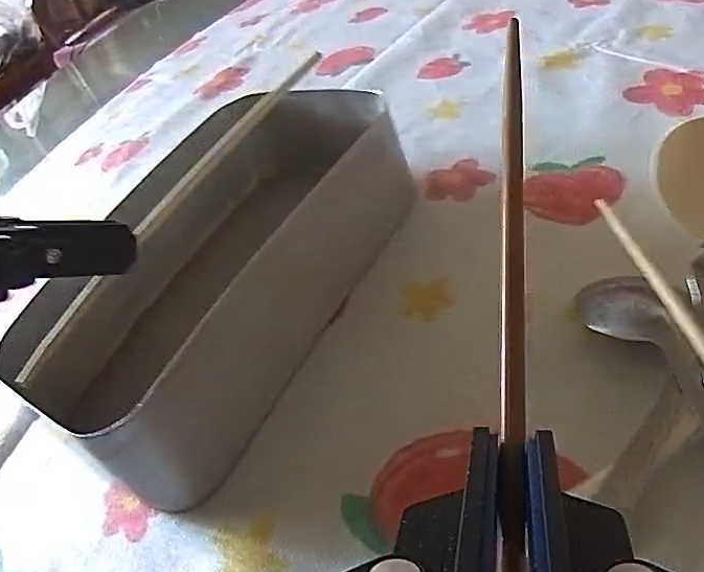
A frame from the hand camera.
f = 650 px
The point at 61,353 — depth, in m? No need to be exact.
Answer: approximately 0.30 meters
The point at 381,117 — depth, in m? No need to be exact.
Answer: approximately 0.28 meters
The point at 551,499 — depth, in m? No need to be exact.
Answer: approximately 0.09 meters
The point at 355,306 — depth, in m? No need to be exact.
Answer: approximately 0.28 meters
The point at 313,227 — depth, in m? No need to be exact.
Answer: approximately 0.26 meters
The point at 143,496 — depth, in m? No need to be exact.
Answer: approximately 0.23 meters
